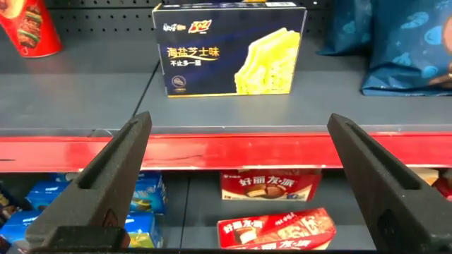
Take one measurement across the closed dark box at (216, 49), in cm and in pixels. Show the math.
Actual size ~ 18.1 cm
Opposite edges: (158, 51), (300, 47)
Apparent size = sqrt((300 - 158)**2 + (51 - 47)**2) = 142 px
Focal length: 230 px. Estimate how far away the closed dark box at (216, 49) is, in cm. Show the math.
Distance from the camera = focal length * actual size / apparent size = 230 * 18.1 / 142 = 29.3 cm
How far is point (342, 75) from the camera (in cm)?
36.3
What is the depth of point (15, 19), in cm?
36.6
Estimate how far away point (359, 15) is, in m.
0.351
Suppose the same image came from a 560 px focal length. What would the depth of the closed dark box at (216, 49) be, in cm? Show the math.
Distance from the camera = focal length * actual size / apparent size = 560 * 18.1 / 142 = 71.4 cm
